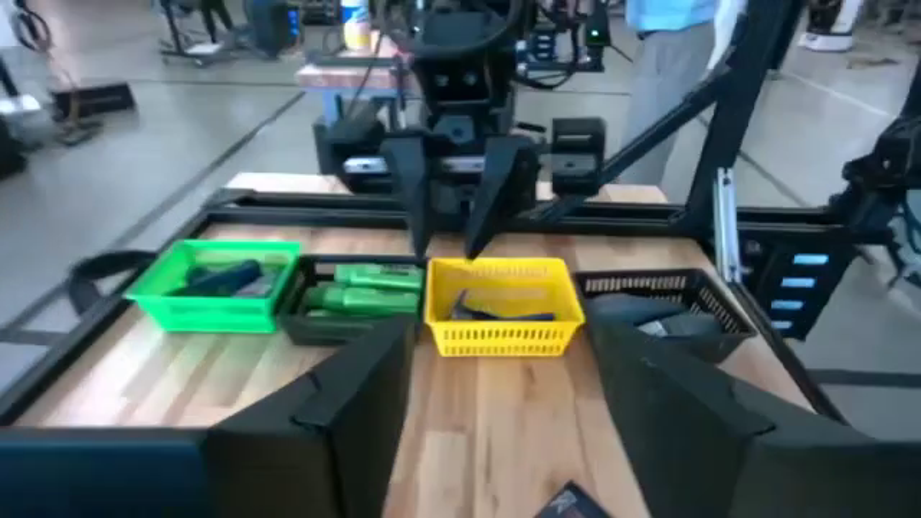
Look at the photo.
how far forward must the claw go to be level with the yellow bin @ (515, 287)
Around 40.9 cm.
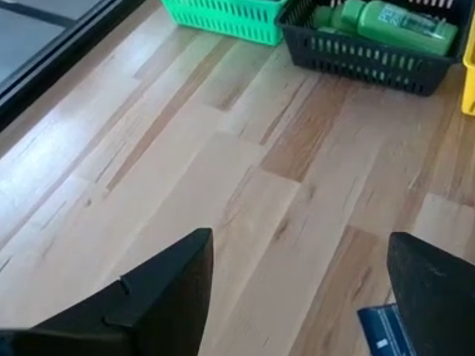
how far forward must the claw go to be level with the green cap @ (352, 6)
Around 29.9 cm.
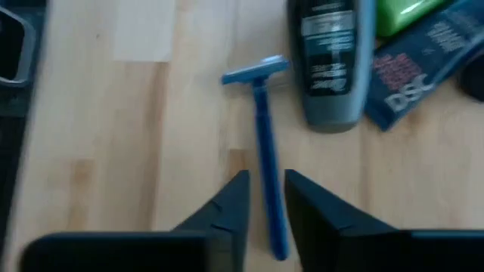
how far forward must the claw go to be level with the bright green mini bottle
Around 5.7 cm.
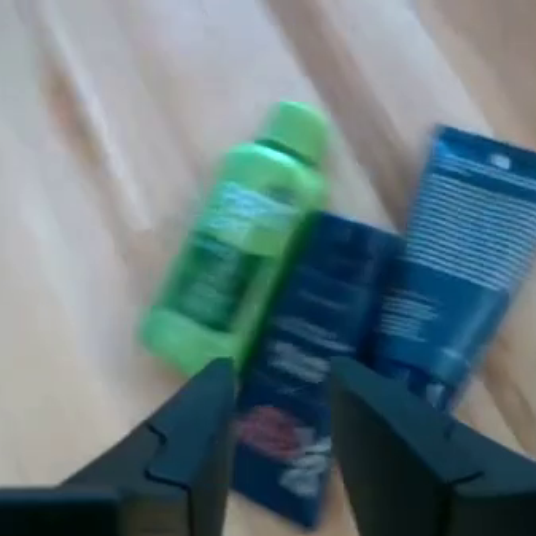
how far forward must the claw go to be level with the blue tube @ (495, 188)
Around 6.7 cm.
